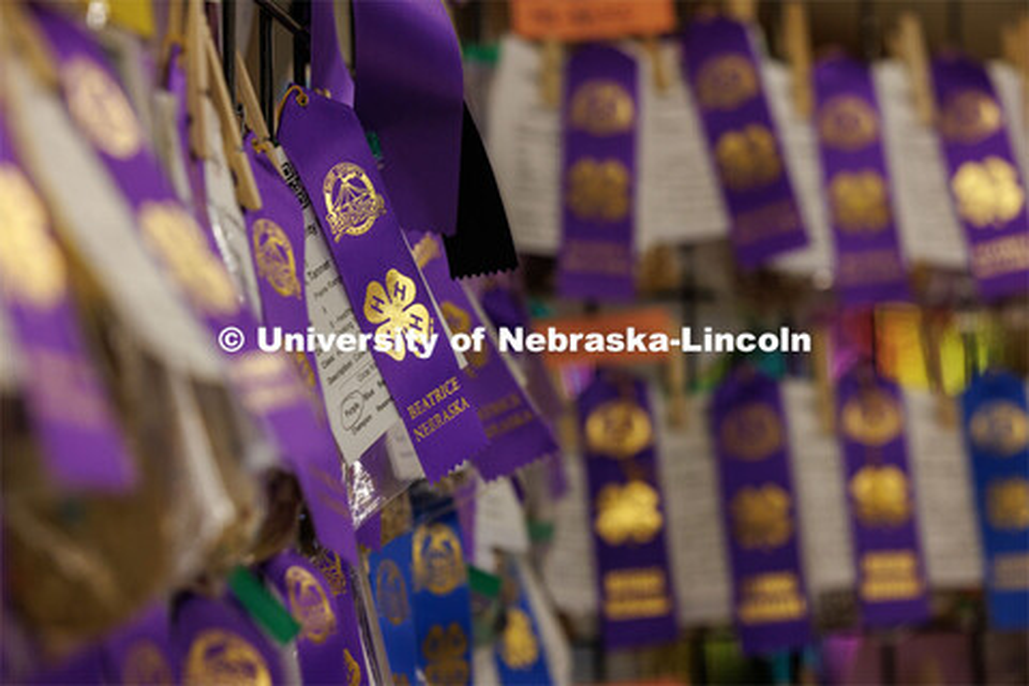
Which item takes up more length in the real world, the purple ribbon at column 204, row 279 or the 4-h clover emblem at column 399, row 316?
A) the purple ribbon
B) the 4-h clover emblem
A
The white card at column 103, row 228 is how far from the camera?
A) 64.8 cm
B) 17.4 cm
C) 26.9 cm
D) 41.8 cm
A
